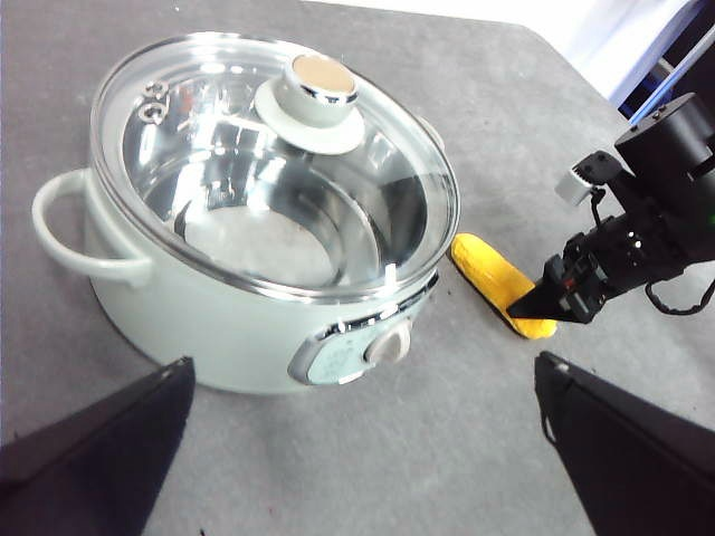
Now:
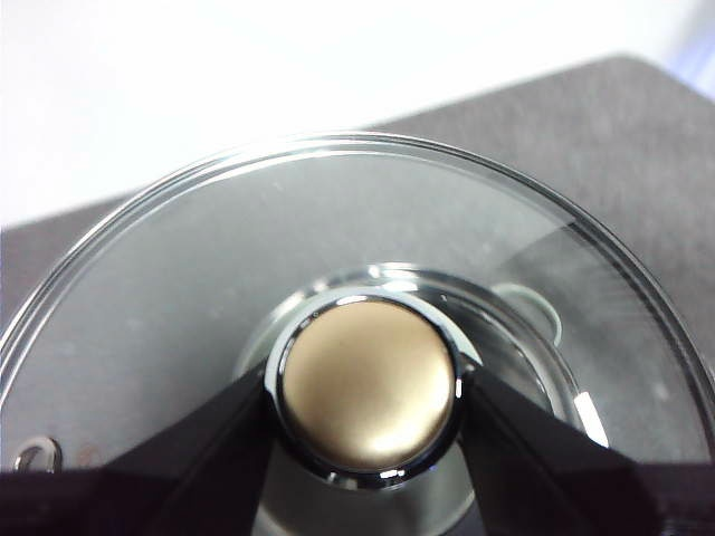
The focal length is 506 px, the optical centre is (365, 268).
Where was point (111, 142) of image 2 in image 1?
out of view
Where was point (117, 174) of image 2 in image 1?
out of view
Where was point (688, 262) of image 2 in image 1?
[546, 184]
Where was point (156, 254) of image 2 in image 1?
out of view
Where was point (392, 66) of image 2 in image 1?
out of view
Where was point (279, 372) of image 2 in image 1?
moved
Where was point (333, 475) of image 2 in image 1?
moved
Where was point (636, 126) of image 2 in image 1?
[524, 79]
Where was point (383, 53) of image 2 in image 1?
out of view
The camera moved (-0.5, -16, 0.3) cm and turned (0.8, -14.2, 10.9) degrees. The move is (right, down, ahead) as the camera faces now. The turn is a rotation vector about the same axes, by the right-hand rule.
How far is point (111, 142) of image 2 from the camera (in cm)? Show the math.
In image 1: out of view, so can't triangulate
Estimated depth ≈ 59.6 cm
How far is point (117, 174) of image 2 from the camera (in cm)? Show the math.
In image 1: out of view, so can't triangulate
Estimated depth ≈ 62.8 cm
